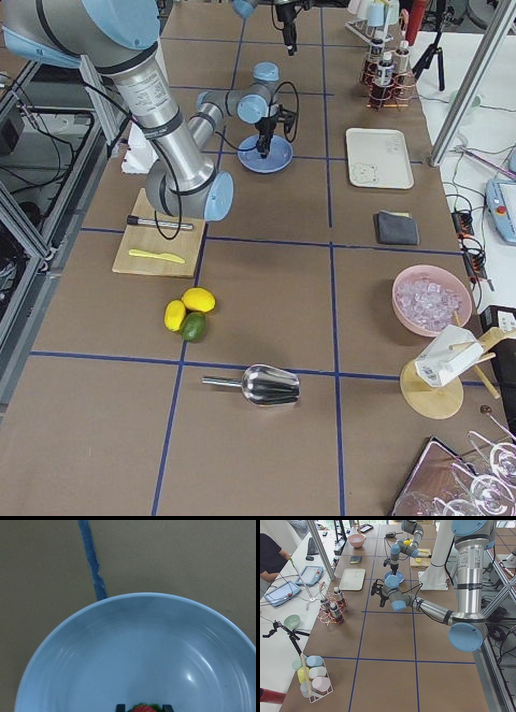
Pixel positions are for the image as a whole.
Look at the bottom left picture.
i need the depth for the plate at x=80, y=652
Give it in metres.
Depth: 0.155 metres.
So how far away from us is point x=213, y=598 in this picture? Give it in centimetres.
Looks like 16.0 centimetres.
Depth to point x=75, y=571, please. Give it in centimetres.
Close to 16.3 centimetres.
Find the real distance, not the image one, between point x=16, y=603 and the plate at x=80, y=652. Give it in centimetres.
About 7.2 centimetres apart.
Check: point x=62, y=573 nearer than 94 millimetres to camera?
no
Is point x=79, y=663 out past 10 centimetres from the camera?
yes
